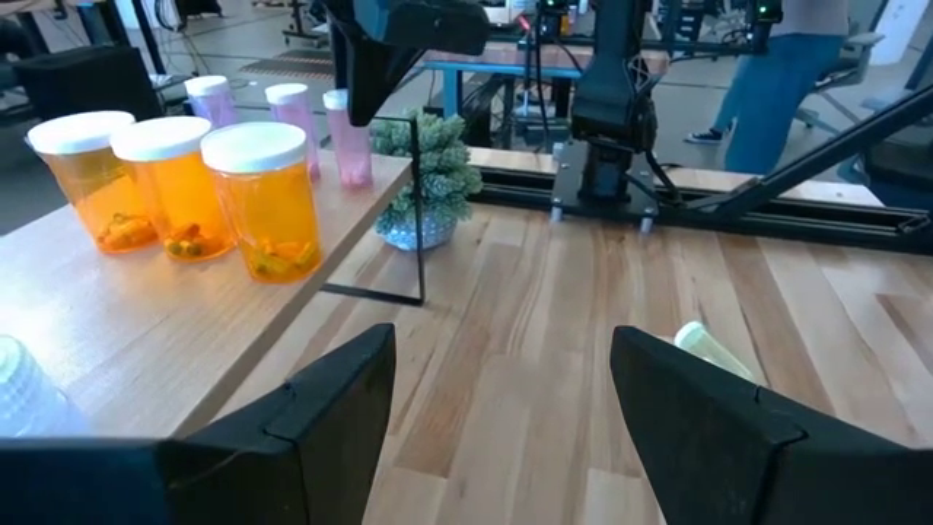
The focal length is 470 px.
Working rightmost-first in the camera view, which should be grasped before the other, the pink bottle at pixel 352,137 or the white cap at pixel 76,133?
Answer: the pink bottle
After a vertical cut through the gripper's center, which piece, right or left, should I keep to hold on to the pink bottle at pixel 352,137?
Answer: left
